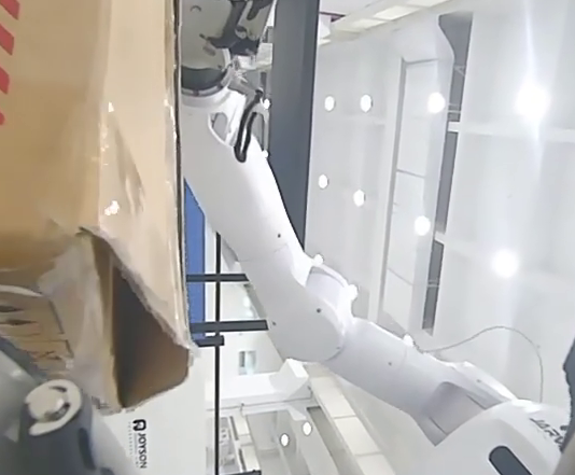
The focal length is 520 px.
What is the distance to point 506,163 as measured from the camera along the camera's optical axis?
17.546 ft

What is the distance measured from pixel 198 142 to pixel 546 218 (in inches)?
201.87

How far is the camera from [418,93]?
21.221 feet

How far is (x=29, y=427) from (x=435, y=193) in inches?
254.10

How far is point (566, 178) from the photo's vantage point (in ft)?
15.626

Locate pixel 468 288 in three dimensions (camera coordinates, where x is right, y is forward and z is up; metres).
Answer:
(2.088, 5.755, -0.582)

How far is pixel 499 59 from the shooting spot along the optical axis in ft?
17.828

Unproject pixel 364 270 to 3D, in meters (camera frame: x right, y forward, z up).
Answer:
(1.116, 7.426, -0.485)

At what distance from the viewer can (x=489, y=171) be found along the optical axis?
5540 millimetres

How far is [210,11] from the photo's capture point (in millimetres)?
442

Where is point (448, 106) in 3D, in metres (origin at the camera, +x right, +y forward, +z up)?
(1.939, 6.110, 1.590)

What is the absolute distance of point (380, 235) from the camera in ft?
23.255

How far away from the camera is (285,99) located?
1151mm

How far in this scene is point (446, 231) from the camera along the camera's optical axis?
6120mm
